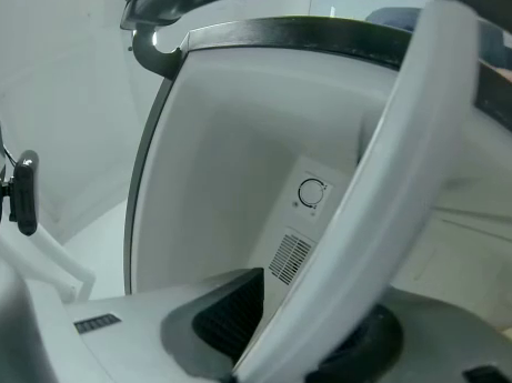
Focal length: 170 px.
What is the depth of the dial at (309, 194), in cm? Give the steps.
Real size ~ 4.6 cm
Edges: (304, 205), (318, 179)
Apparent size = sqrt((318 - 304)**2 + (205 - 179)**2) = 30 px
Depth = focal length * real size / apparent size = 170 * 4.6 / 30 = 26.1 cm
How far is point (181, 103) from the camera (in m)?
0.090
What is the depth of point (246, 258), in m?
0.287
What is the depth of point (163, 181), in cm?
10.4
